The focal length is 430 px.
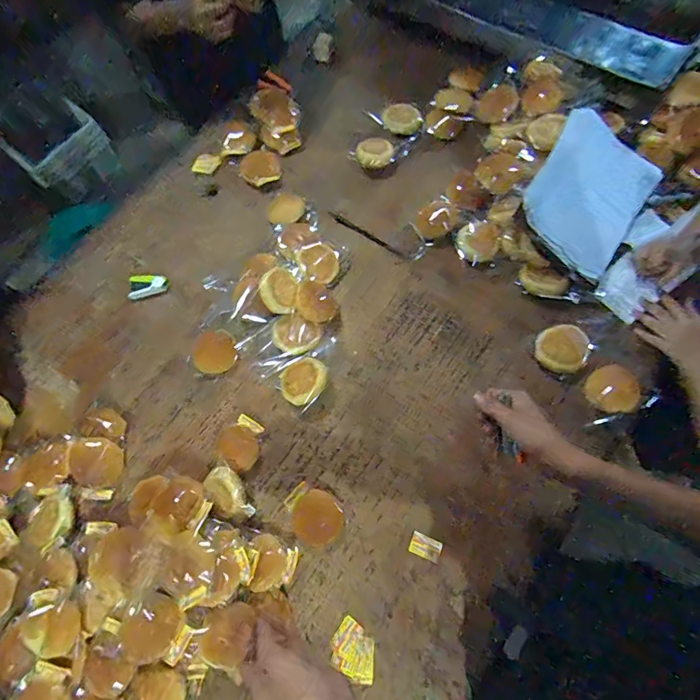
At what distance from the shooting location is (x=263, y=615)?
2.366ft

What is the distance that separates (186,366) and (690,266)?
1027mm

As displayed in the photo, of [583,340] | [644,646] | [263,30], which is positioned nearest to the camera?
[644,646]

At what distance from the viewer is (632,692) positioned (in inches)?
25.12

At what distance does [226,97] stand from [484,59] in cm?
61.7

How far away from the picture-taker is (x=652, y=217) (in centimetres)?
99.4

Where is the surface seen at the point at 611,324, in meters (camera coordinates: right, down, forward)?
(0.528, -0.051, 0.863)

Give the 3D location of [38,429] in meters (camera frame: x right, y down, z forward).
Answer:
(-0.615, 0.157, 0.843)

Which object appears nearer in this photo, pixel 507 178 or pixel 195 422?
pixel 195 422

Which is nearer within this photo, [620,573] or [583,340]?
[620,573]

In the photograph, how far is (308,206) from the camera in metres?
0.979

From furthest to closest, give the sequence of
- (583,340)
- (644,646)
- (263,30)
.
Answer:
(263,30) → (583,340) → (644,646)

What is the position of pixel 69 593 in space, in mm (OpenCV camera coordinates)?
(-464, 402, 706)

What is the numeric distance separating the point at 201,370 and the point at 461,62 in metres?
0.914

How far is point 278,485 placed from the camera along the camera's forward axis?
80.3 centimetres

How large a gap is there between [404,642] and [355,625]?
3.50 inches

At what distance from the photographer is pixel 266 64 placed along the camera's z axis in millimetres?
1010

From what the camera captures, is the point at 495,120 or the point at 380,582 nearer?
the point at 380,582

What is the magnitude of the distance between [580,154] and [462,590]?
0.956 meters

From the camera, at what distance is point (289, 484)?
2.642 feet

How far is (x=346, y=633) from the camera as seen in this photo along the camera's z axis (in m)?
0.729

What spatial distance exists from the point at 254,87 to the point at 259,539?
1.021 meters

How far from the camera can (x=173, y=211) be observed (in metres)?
1.045
